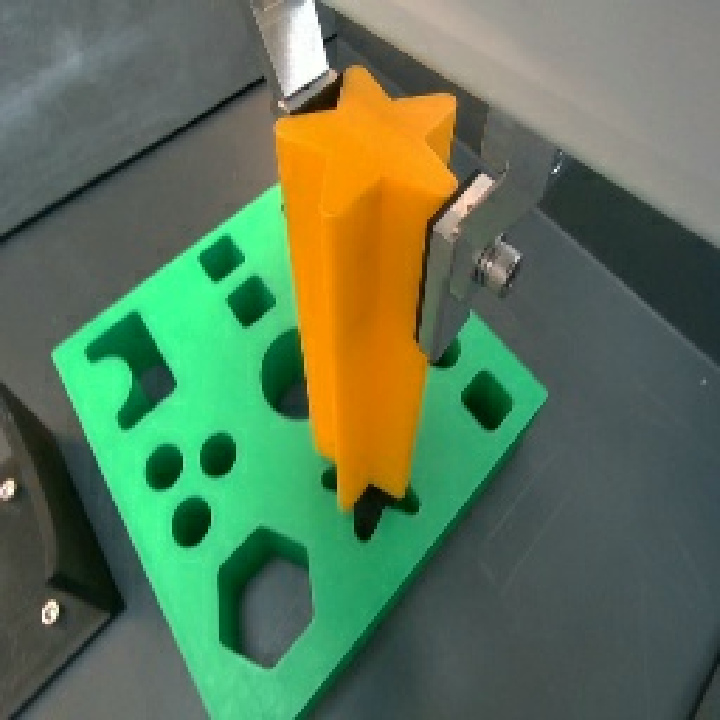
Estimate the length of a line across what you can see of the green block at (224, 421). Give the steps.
Physical span ≈ 24.4 cm
Opposite edges: (96, 319), (412, 572)
Apparent span = sqrt((412 - 96)^2 + (572 - 319)^2) = 405 px
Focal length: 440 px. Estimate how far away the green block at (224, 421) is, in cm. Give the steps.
Distance from the camera = focal length * physical span / apparent span = 440 * 24.4 / 405 = 26.5 cm
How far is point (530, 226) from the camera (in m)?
0.407
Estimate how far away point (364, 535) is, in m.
0.250
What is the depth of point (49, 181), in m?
0.409
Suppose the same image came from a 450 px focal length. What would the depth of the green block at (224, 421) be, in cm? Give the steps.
Distance from the camera = focal length * physical span / apparent span = 450 * 24.4 / 405 = 27.1 cm
